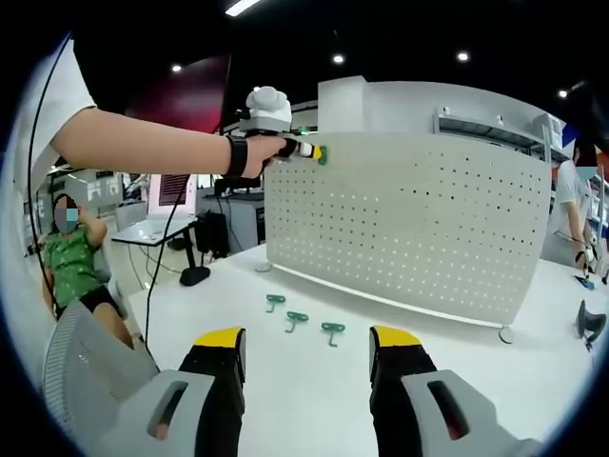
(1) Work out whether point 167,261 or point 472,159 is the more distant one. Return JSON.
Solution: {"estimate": "point 167,261"}
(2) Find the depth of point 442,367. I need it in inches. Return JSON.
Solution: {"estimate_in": 8.8}
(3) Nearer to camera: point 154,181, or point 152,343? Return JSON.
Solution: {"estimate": "point 152,343"}
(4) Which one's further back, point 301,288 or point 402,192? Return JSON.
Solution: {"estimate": "point 301,288"}
